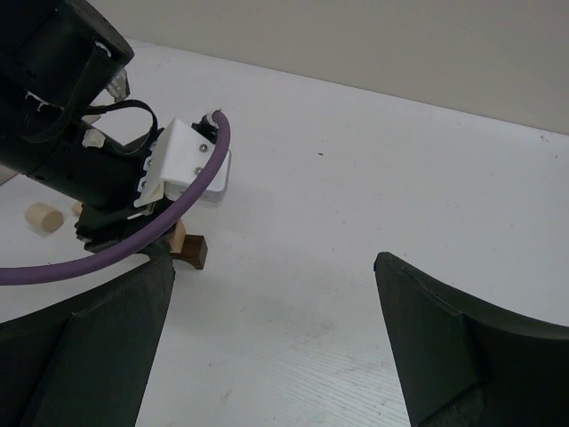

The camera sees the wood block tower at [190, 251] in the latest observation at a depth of 38.8 cm.
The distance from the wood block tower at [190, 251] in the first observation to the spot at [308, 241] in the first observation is 13.9 cm.
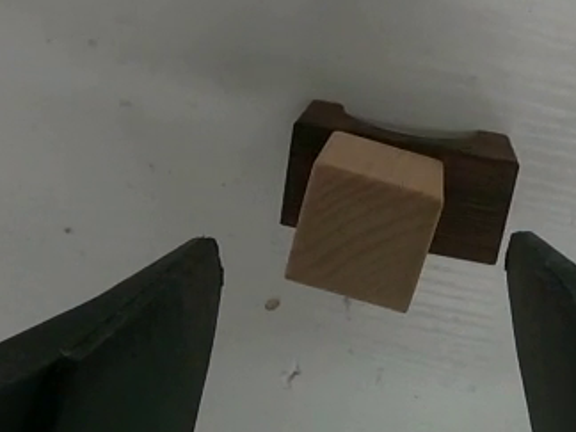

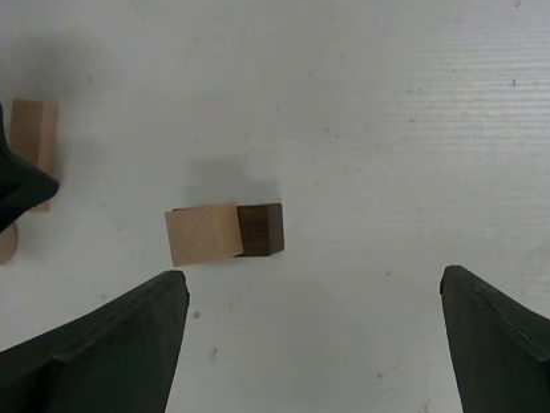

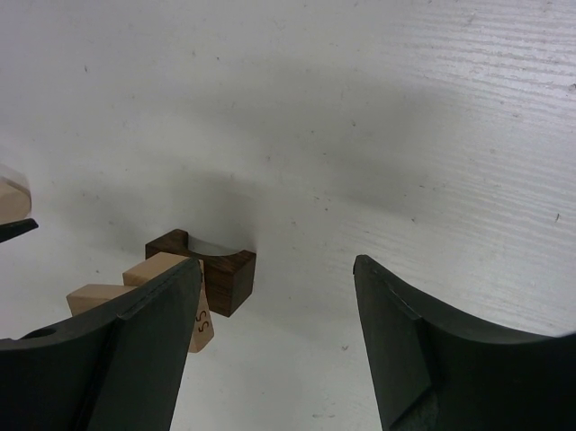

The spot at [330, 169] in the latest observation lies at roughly 18.4 cm from the camera.
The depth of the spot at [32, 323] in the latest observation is 33.2 cm.
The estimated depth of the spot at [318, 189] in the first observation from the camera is 48.3 cm.
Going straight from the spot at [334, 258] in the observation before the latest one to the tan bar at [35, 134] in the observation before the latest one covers 21.5 cm.
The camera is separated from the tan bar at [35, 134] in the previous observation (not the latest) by 36.6 cm.
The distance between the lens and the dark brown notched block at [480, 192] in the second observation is 17.9 cm.
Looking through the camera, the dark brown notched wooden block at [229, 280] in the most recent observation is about 19.3 cm away.
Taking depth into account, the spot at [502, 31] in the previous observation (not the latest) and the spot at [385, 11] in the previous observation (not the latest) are 6.8 cm apart.
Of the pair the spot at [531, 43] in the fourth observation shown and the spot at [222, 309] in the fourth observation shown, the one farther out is the spot at [222, 309] in the fourth observation shown.
